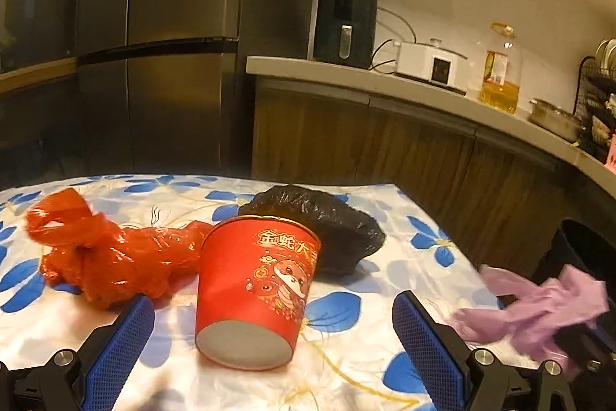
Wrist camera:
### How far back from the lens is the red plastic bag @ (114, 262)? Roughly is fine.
15 cm from the camera.

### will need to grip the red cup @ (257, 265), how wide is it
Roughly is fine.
Somewhere near 6 cm.

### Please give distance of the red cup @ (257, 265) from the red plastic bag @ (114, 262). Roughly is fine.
I get 9 cm.

